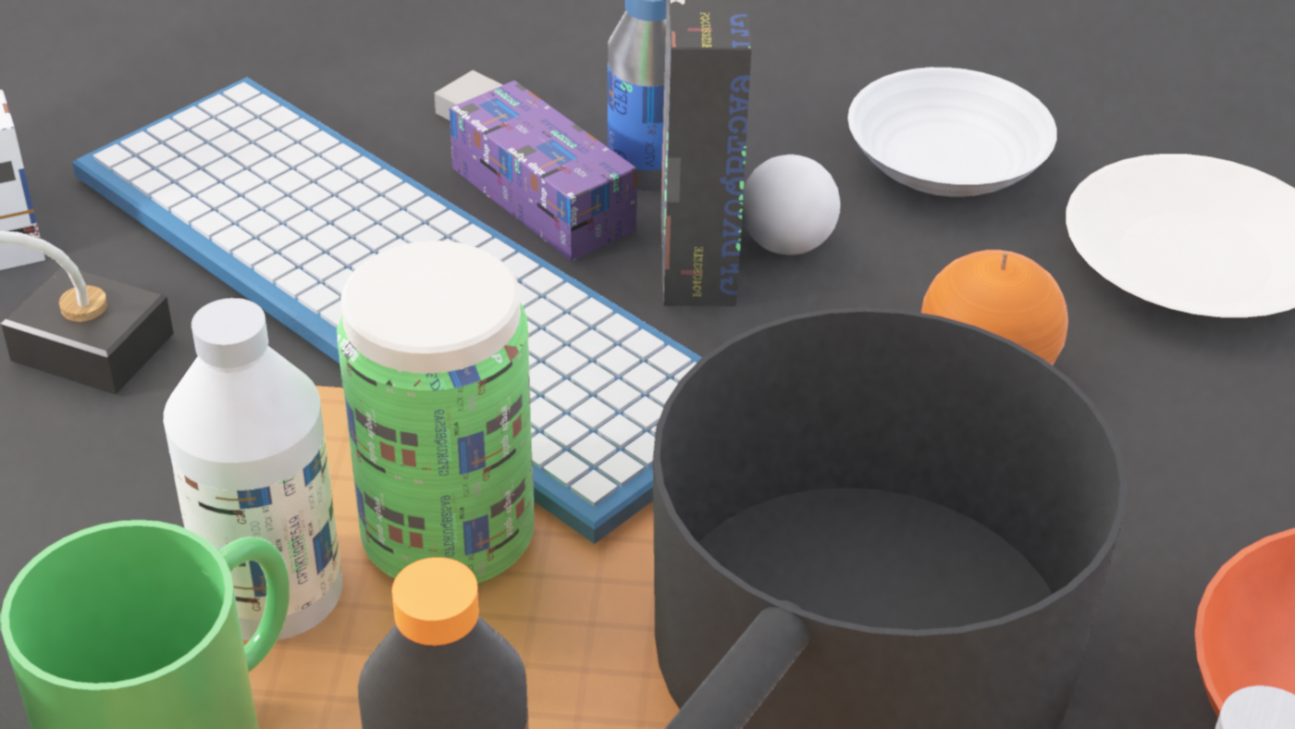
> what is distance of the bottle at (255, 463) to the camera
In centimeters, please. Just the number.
82.4
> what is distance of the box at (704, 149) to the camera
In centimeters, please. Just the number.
101.9
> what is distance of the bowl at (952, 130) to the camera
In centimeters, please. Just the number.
121.7
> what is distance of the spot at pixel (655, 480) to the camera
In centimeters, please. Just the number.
82.2
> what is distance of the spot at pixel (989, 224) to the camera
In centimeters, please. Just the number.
115.1
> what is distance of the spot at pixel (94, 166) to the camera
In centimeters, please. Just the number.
115.3
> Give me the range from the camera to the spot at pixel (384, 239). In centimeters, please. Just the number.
109.9
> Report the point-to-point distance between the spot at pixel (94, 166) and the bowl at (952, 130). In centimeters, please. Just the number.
52.0
